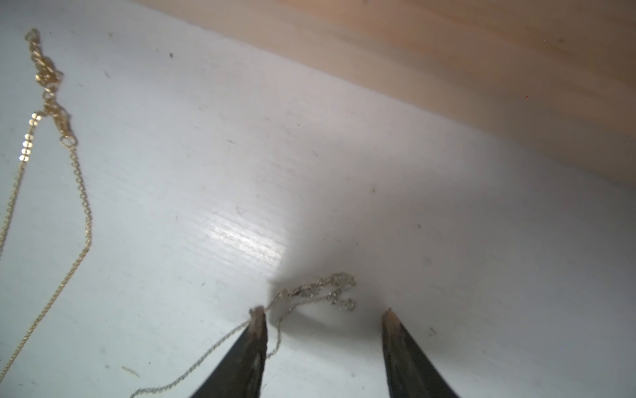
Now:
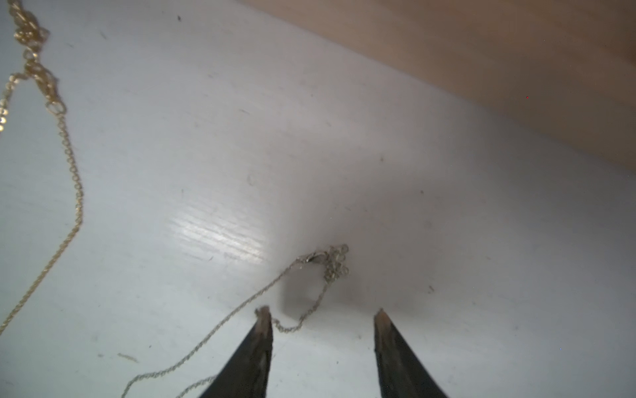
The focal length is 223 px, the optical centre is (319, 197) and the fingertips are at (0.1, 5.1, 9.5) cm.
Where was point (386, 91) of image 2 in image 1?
[378, 118]
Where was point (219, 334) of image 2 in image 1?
[213, 357]
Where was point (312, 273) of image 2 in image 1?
[307, 302]
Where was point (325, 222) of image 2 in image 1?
[315, 252]
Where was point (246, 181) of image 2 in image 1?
[235, 210]
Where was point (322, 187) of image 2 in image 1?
[311, 217]
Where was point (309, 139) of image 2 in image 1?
[296, 168]
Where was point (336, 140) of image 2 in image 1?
[325, 169]
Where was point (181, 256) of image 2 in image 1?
[176, 279]
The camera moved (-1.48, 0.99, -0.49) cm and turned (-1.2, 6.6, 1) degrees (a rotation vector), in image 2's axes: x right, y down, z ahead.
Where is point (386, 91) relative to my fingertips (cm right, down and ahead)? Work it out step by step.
Match in image 1: (378, 118)
Lens distortion: small
With the camera's turn undone = (378, 118) rotated by (1.2, -6.6, -1) degrees = (350, 114)
Shift in x = 350 - 386 = -36 px
Pixels from centre = 350 - 319 = 31 px
Depth = (focal length × move right - pixels from centre × move ahead) / shift = (223 × (-1.48) - 31 × (-0.49)) / (-36) = (-330.04 - (-15.19)) / (-36) = -314.85 / (-36) = 8.7 cm
Right of the camera ≈ 2.6 cm
Down from the camera ≈ -3.9 cm
From the fingertips = (right, down, depth) - fingertips = (2.6, -3.9, 8.7) - (0.1, 5.1, 9.5) = (2.5, -9.0, -0.8) cm
Would closing now pinch that exact spot? no
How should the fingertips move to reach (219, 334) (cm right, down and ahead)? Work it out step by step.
Match in image 1: (213, 357)
Lens distortion: small
With the camera's turn undone = (213, 357) rotated by (1.2, -6.6, -1) degrees = (185, 362)
Shift in x = 185 - 219 = -34 px
Pixels from centre = 185 - 319 = -134 px
Depth = (focal length × move right - pixels from centre × move ahead) / shift = (223 × (-1.48) - (-134) × (-0.49)) / (-34) = (-330.04 - 65.66) / (-34) = -395.7 / (-34) = 11.6 cm
Right of the camera ≈ -5.2 cm
Down from the camera ≈ 6.7 cm
From the fingertips = (right, down, depth) - fingertips = (-5.2, 6.7, 11.6) - (0.1, 5.1, 9.5) = (-5.3, 1.6, 2.1) cm
Would closing now pinch that exact spot? no
